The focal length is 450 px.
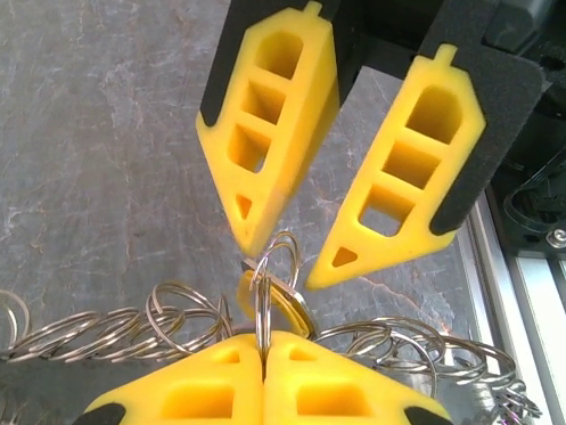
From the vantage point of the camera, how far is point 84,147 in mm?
378

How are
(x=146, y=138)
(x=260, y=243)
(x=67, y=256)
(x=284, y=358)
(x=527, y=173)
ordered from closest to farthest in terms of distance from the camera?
(x=284, y=358), (x=260, y=243), (x=67, y=256), (x=527, y=173), (x=146, y=138)

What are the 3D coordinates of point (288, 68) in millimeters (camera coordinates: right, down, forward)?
(1, -38, 117)

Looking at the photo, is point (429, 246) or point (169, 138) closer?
point (429, 246)

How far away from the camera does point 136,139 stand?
0.384 m

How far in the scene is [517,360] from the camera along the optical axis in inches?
11.22

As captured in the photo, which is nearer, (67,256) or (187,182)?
(67,256)

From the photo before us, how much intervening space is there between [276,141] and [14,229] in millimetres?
296

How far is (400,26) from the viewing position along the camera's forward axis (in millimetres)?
130

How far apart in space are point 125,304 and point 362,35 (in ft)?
0.769

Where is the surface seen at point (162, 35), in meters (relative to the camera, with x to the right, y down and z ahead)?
(-0.134, -0.196, 0.480)

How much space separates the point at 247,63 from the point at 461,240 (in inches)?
10.71

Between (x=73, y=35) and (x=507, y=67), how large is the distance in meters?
0.504

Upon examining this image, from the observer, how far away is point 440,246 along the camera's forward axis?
104 mm

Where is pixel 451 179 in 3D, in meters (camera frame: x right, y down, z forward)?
(0.037, -0.007, 0.100)

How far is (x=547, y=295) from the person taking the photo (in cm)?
31.3

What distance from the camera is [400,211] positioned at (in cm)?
11.1

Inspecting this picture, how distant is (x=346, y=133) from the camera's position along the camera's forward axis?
396mm

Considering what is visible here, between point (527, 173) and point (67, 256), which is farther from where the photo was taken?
point (527, 173)

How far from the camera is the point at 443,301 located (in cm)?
30.6

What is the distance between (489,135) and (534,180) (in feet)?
0.952

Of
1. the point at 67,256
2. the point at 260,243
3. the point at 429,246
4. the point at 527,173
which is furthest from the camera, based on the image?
the point at 527,173

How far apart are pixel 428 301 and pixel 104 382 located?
23.2 cm
